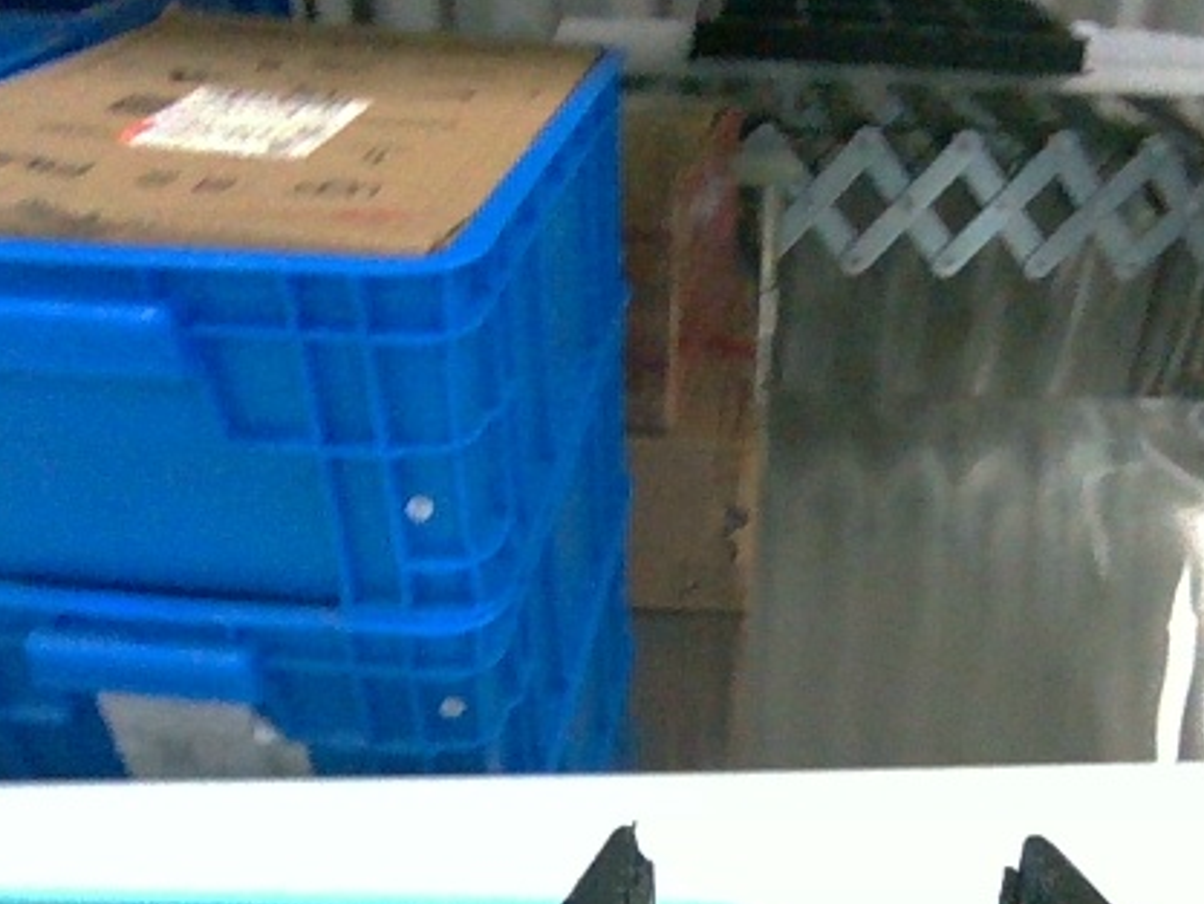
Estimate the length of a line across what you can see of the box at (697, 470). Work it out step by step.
True span ≈ 21.8 cm
Endpoints: (697, 365), (697, 610)
Span in the image = 610 - 365 = 245 px
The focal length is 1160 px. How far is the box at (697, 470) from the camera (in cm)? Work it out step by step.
Distance = focal length * true span / span in the image = 1160 * 21.8 / 245 = 103.2 cm
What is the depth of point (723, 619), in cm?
106.3
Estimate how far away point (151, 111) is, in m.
0.61
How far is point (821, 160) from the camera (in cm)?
132.4
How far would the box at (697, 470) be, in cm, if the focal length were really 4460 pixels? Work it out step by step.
Distance = focal length * true span / span in the image = 4460 * 21.8 / 245 = 396.8 cm
